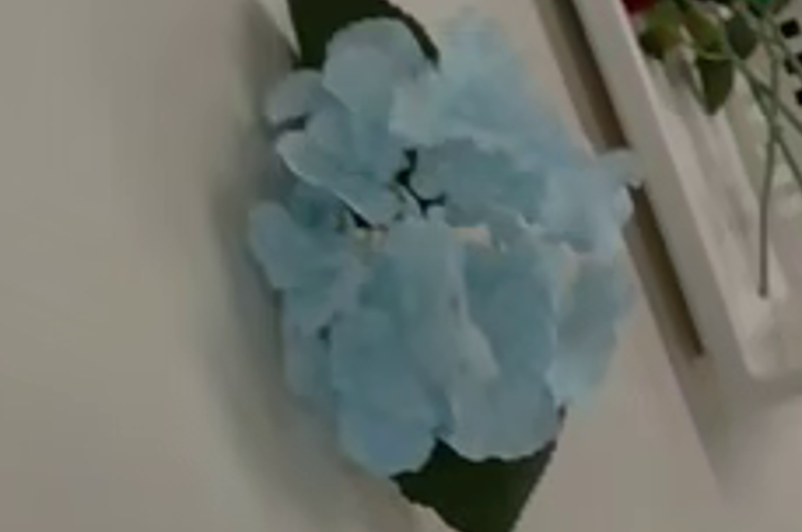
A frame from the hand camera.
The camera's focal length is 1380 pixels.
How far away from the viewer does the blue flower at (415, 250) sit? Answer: About 18.6 inches
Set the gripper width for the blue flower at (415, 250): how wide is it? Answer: About 5.4 inches
